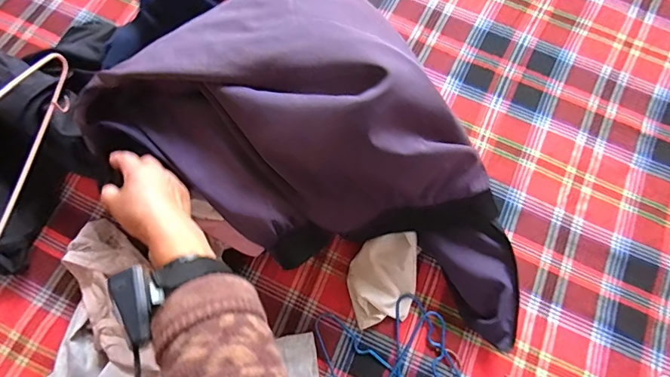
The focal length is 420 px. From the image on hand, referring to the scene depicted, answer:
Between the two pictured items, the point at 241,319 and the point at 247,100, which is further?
the point at 247,100

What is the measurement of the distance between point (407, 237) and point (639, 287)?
13.86 inches

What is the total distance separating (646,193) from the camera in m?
0.66

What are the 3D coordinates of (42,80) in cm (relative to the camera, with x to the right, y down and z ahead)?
(-40.5, -15.0, 58.4)

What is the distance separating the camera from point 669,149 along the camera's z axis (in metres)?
0.67

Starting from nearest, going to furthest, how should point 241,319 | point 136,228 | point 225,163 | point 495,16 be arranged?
point 241,319 → point 136,228 → point 225,163 → point 495,16

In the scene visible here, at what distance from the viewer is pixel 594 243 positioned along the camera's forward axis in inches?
25.05

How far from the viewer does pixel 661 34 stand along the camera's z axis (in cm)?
73.4

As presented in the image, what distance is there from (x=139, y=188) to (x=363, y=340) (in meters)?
0.36

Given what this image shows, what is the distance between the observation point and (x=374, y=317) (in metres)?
0.59

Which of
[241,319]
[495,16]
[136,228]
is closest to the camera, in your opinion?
[241,319]

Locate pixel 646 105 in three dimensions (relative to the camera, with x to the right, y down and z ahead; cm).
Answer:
(51.4, -13.8, 69.7)

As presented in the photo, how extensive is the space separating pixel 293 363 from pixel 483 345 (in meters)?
0.27

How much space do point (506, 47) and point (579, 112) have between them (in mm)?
162

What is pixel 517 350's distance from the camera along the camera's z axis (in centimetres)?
59.1

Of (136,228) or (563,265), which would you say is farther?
(563,265)

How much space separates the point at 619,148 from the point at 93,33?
0.87 meters

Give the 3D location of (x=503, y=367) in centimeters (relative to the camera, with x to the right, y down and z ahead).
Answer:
(23.4, 24.8, 58.4)

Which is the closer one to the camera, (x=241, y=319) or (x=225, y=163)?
(x=241, y=319)

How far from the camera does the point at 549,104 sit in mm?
700

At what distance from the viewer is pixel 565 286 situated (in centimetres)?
61.6

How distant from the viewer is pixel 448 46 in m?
0.73

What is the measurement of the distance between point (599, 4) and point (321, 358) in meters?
0.76
